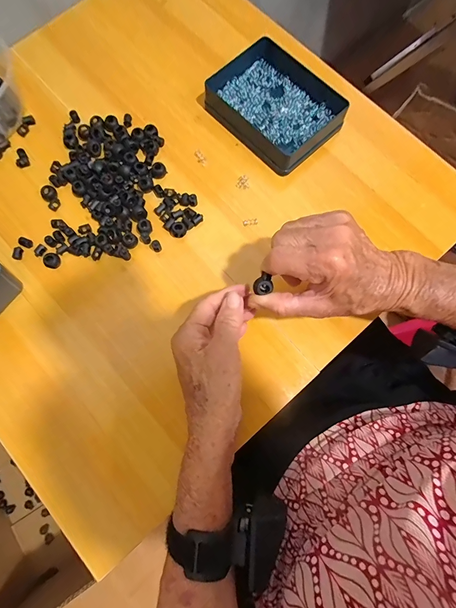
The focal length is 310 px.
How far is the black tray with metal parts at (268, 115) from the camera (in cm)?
38.8
